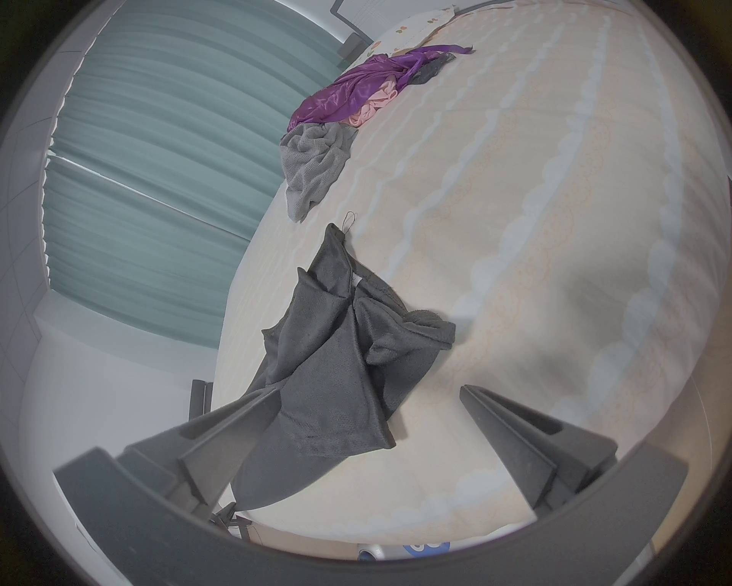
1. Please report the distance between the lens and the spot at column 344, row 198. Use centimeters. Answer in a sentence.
The spot at column 344, row 198 appears at a camera distance of 27.1 centimeters.
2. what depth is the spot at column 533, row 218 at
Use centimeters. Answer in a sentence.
Measured from the camera, the spot at column 533, row 218 is 8.8 centimeters away.
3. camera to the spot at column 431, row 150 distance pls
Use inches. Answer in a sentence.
Seen from the camera, the spot at column 431, row 150 lies at a depth of 6.6 inches.
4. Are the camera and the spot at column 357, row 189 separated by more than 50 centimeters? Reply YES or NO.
NO
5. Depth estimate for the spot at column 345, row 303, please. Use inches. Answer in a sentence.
The spot at column 345, row 303 has a depth from the camera of 6.3 inches.
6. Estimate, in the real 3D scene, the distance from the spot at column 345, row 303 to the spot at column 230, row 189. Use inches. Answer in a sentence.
The segment joining the spot at column 345, row 303 and the spot at column 230, row 189 has a length of 65.3 inches.
